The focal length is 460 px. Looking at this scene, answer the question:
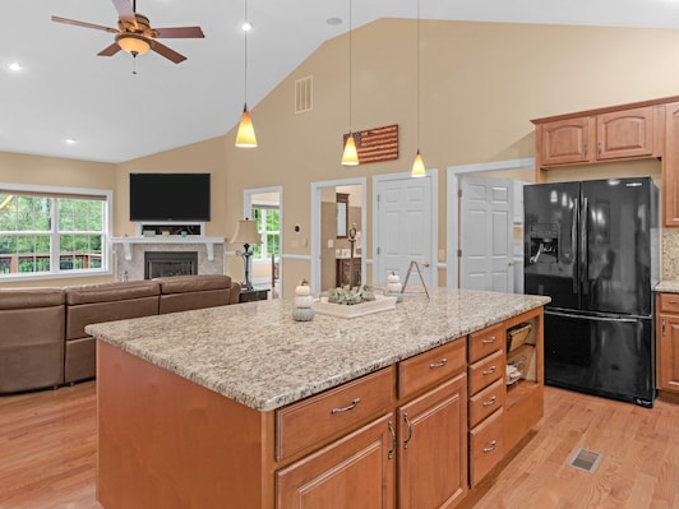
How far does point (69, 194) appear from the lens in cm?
842

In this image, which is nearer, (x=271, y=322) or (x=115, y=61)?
(x=271, y=322)

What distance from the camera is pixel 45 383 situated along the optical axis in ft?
12.6

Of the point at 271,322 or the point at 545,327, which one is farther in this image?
the point at 545,327

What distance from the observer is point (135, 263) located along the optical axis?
8371mm

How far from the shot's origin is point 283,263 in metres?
7.21

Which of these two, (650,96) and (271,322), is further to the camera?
(650,96)

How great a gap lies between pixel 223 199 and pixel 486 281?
16.2 ft

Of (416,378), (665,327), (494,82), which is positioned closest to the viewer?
(416,378)

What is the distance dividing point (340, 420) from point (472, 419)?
1002mm

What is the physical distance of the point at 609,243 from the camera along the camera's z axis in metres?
3.55

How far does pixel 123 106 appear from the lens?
657cm

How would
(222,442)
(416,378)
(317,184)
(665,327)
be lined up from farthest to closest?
(317,184), (665,327), (416,378), (222,442)

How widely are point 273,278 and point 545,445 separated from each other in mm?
7632

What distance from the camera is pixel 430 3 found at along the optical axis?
15.0 feet

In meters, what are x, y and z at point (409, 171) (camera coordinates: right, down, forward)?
(0.85, -1.01, 5.61)

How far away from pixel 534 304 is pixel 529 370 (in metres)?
0.49

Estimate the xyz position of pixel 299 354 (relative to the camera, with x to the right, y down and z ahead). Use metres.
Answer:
(-0.15, 0.36, 1.69)

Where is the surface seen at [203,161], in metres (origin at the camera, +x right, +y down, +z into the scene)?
(-2.41, -1.65, 8.19)

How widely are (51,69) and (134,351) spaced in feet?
17.1

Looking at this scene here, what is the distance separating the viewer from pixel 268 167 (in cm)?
742

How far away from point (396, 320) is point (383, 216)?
146 inches

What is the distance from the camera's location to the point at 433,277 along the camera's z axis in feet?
17.7
